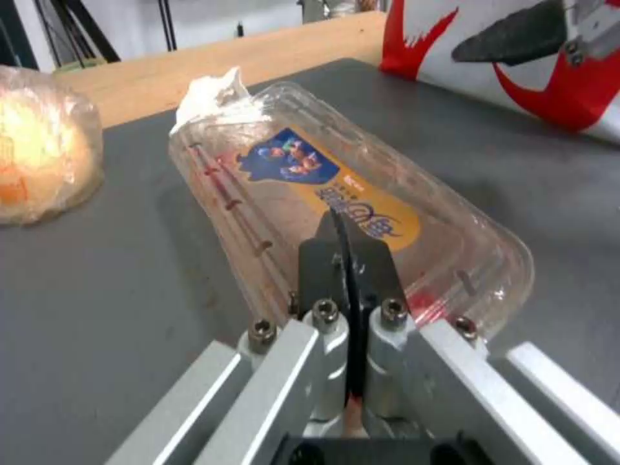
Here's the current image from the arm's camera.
<question>For pixel <108, 372> and pixel <20, 256>, whose distance to the camera is larger?</question>
<answer>Pixel <20, 256></answer>
<question>For pixel <556, 330> and pixel <179, 232>, whose distance to the camera is larger?</question>
<answer>Pixel <179, 232></answer>
<question>For pixel <464, 185> and pixel <182, 89>, whose distance to the camera is larger?</question>
<answer>Pixel <182, 89></answer>
<question>depth of pixel <22, 279></question>
<answer>17.6 cm</answer>
<question>how far pixel <556, 330> from pixel <22, 279></question>
<answer>27.9 cm</answer>
